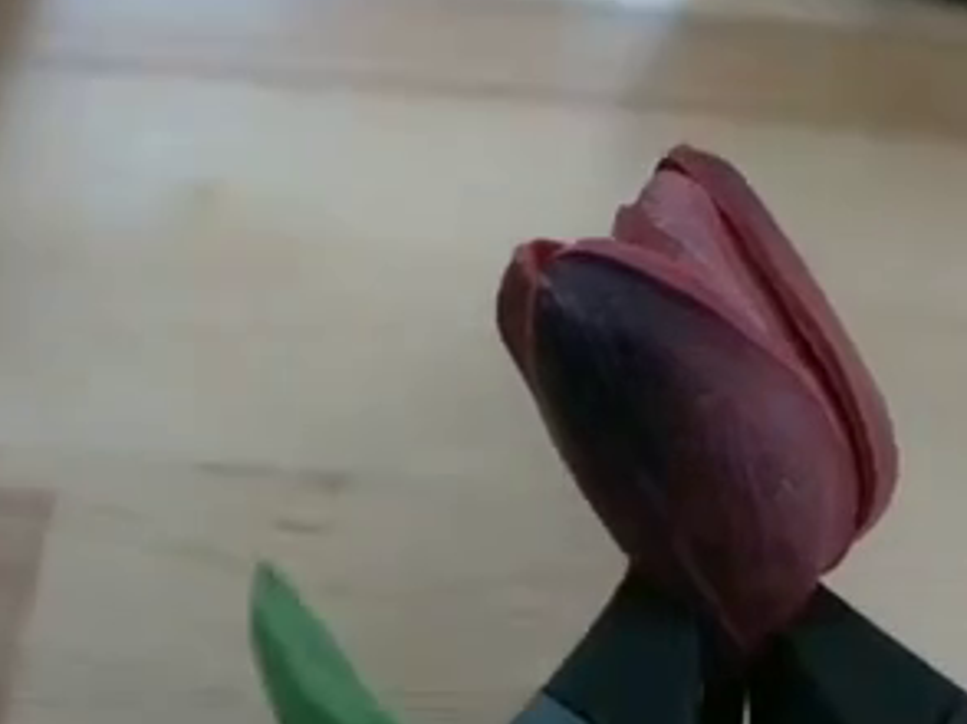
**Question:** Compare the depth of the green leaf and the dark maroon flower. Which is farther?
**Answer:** the green leaf

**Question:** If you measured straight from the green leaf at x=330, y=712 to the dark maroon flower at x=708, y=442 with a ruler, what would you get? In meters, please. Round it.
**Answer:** approx. 0.07 m

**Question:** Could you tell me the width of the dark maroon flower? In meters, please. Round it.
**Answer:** approx. 0.03 m

